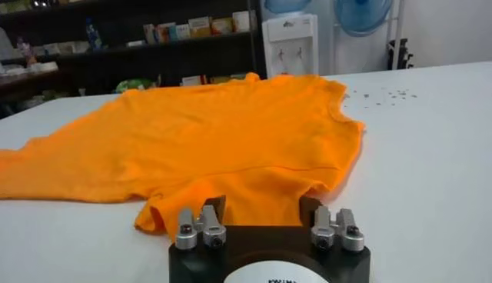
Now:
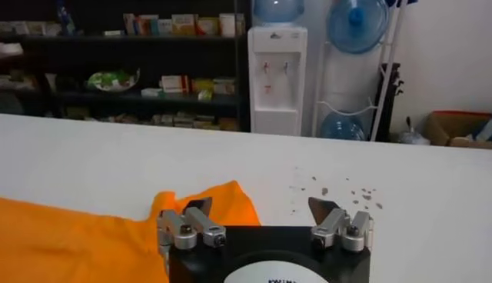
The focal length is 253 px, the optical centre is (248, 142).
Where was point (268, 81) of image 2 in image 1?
[284, 67]
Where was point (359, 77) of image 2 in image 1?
[369, 57]
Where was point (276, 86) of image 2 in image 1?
[292, 71]
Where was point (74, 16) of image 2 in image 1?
[100, 33]
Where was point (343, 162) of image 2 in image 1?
[375, 82]
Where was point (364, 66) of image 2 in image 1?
[373, 46]
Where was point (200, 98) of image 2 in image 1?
hidden
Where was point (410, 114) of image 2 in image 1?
hidden
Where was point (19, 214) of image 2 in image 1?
[130, 134]
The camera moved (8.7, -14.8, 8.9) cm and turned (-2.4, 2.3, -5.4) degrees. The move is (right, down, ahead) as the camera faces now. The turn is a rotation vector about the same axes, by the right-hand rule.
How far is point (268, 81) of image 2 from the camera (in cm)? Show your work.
In image 1: (284, 67)
Lens distortion: small
With the camera's turn undone = (284, 67) rotated by (2.4, -2.3, 5.4) degrees = (282, 59)
Disparity in y = 59 - 81 = -22 px
Pixels from centre = 59 - 142 = -83 px
Depth = (focal length · move down - pixels from centre · move ahead) / disparity = (253 · (-14.8) - (-83) · 8.9) / (-22) = (-3744.4 - (-738.7)) / (-22) = -3005.7 / (-22) = 136.6 cm
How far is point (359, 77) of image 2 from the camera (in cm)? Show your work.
In image 1: (369, 57)
Lens distortion: small
With the camera's turn undone = (369, 57) rotated by (2.4, -2.3, 5.4) degrees = (366, 58)
Disparity in y = 58 - 77 = -19 px
Pixels from centre = 58 - 142 = -84 px
Depth = (focal length · move down - pixels from centre · move ahead) / disparity = (253 · (-14.8) - (-84) · 8.9) / (-19) = (-3744.4 - (-747.6)) / (-19) = -2996.8 / (-19) = 157.7 cm
